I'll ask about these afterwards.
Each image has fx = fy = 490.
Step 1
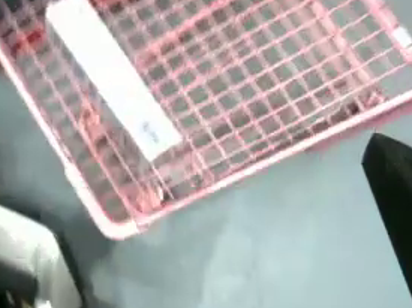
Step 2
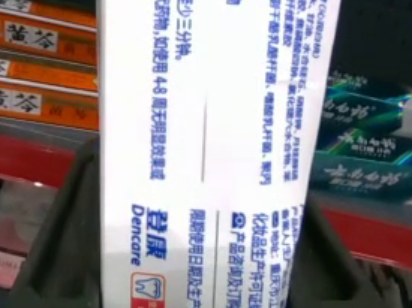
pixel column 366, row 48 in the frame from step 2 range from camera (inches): 27.1
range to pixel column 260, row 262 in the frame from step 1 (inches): 44.7
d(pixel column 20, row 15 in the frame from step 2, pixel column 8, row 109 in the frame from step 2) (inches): 3.9
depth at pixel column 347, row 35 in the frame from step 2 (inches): 26.9
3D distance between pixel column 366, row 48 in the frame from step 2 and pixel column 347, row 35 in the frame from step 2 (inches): 1.2
